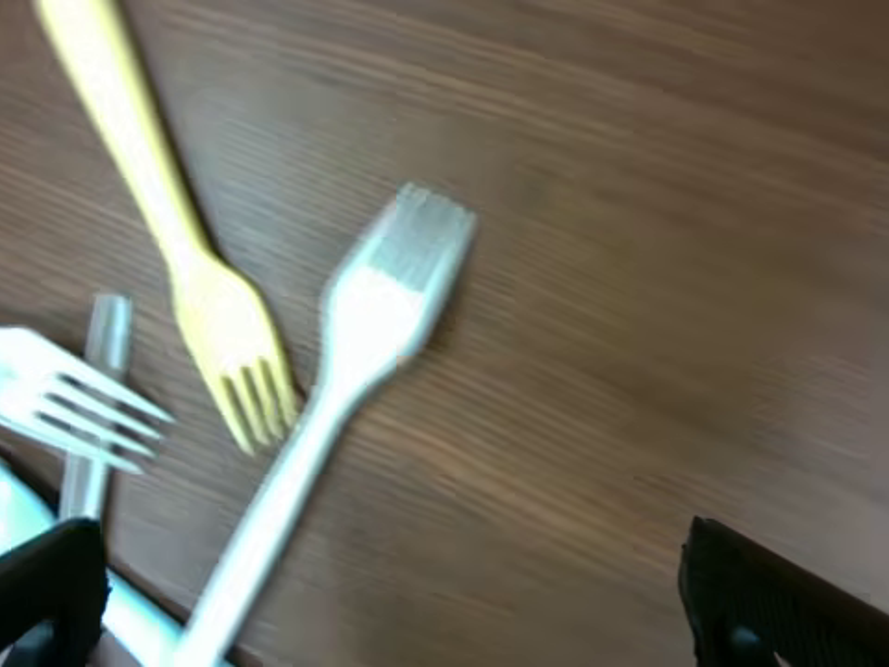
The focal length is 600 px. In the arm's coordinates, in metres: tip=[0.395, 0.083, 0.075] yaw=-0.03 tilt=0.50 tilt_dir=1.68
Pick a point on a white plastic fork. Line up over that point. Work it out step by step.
White plastic fork: pixel (36, 382)
Where the gripper would land: (417, 461)
Offset right in the image ≈ -0.112 m
Offset up in the image ≈ 0.023 m
Image right, in the arm's axes = (cos(yaw), sin(yaw)) = (cos(-0.03), sin(-0.03)) = (1.000, -0.030)
Image up, in the arm's axes = (-sin(yaw), cos(yaw)) = (0.030, 1.000)
Move = offset right * image right + offset up * image up = -0.112 * (1.000, -0.030) + 0.023 * (0.030, 1.000) = (-0.111, 0.026) m
New position = tip + move = (0.395, 0.083) + (-0.111, 0.026) = (0.284, 0.109) m
Length of the move = sqrt((-0.111)^2 + 0.026^2) = 0.114 m
Lined up before the move (within 0.02 m)? 0.114 >= 0.02, so no
